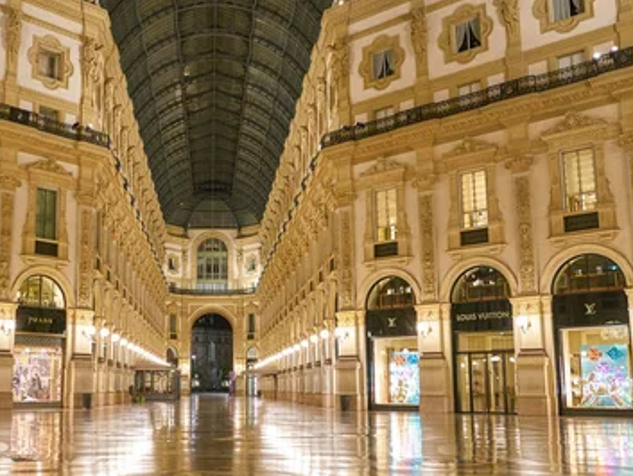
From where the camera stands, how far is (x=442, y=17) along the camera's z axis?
33.6m

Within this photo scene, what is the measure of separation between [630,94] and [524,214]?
223 inches

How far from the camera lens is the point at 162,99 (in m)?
62.1

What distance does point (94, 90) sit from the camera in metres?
37.0

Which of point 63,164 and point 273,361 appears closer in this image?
point 63,164

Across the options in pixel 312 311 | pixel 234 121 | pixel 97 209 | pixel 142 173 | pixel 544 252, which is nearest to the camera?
pixel 544 252

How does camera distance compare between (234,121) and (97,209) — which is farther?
(234,121)

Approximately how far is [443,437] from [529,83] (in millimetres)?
19669

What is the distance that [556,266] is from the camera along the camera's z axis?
2936cm

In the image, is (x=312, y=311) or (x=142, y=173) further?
(x=142, y=173)

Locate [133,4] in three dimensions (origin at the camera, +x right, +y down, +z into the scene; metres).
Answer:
(-11.59, -14.73, 45.38)

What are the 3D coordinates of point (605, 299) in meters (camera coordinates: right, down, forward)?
(10.62, 2.31, 28.11)

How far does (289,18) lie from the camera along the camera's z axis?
4864 centimetres

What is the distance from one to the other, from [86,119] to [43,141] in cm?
344

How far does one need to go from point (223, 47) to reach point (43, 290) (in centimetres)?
3086

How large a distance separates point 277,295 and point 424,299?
35672 mm

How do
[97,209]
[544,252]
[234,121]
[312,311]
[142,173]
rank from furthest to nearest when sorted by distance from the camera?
[234,121], [142,173], [312,311], [97,209], [544,252]

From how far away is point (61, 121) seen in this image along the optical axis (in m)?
34.8

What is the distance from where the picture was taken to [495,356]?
101ft

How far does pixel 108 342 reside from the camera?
3997 cm

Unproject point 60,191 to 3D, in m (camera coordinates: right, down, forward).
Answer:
(-12.32, -2.27, 33.69)

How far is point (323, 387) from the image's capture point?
128 feet

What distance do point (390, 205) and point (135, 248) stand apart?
25.8 meters
